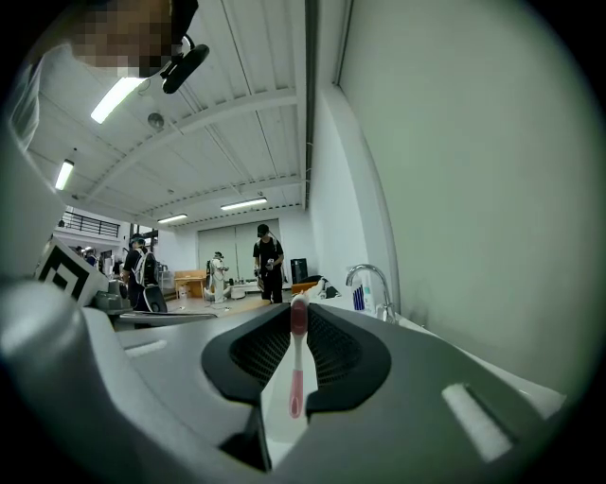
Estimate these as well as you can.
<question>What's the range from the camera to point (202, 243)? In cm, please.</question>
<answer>464.3</answer>
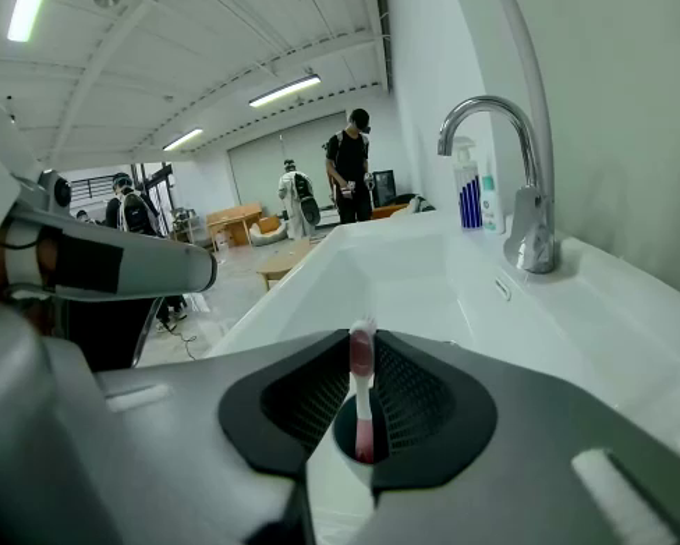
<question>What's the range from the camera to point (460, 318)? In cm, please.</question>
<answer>39.9</answer>
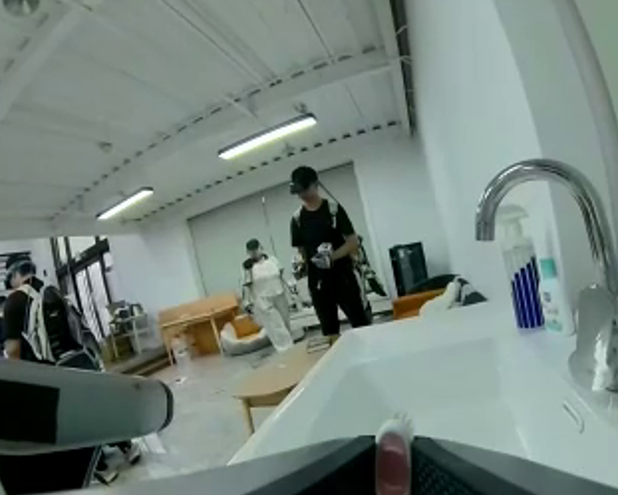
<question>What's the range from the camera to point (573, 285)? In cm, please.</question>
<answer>39.6</answer>
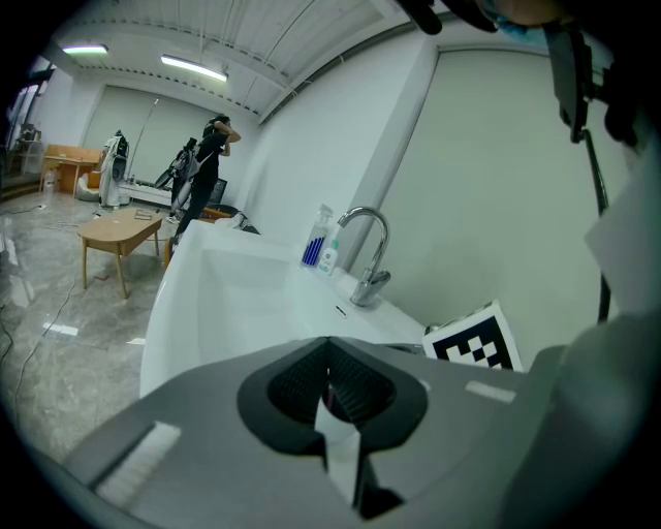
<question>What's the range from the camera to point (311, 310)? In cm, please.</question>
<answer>47.5</answer>
